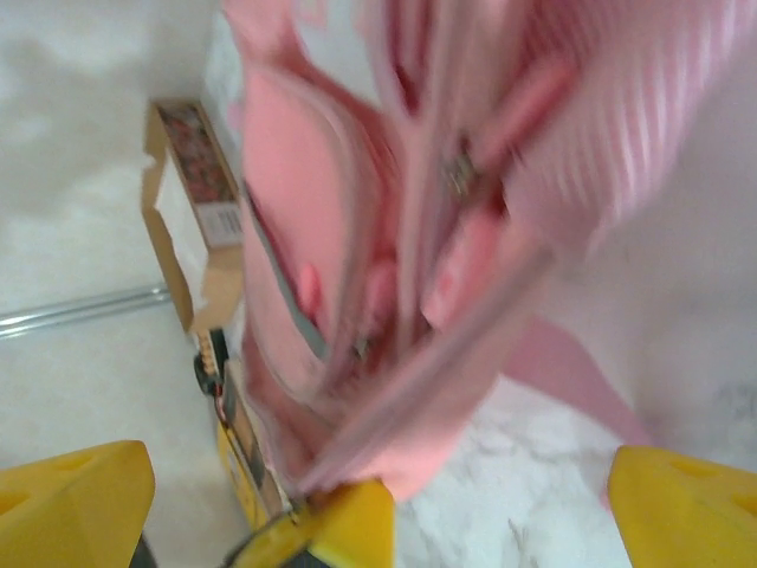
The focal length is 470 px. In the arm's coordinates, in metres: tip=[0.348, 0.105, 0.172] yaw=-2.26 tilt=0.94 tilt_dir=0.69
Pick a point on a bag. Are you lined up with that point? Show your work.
Bag: pixel (442, 150)
Going straight down, the gripper lands at: (697, 316)
Offset right in the image ≈ -0.032 m
Offset up in the image ≈ 0.061 m
Image right, in the arm's axes = (cos(yaw), sin(yaw)) = (cos(-2.26), sin(-2.26)) = (-0.636, -0.772)
Image up, in the arm's axes = (-sin(yaw), cos(yaw)) = (0.772, -0.636)
Move = offset right × image right + offset up × image up = -0.032 × (-0.636, -0.772) + 0.061 × (0.772, -0.636) = (0.067, -0.014) m
Goal = tip + move = (0.348, 0.105) + (0.067, -0.014) = (0.415, 0.091) m
Distance to move = √(0.067² + (-0.014)²) = 0.068 m
Lined up (within 0.02 m)? 0.068 ≥ 0.02, so no
